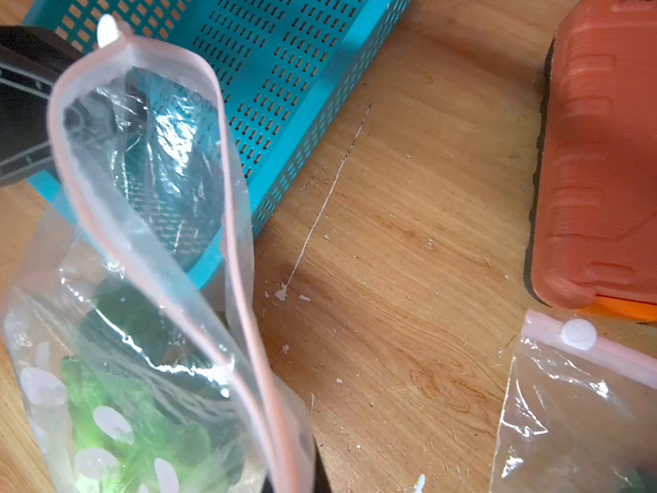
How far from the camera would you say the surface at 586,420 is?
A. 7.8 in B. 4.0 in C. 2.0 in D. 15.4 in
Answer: A
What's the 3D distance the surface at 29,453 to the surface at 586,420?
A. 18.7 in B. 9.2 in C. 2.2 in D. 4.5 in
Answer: A
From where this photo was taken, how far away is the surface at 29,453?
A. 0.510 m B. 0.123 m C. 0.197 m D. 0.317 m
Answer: D
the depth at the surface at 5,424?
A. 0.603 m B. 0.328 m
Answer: B
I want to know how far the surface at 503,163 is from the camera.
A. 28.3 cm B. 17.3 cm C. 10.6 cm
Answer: A
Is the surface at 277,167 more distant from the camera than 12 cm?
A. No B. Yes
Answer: B
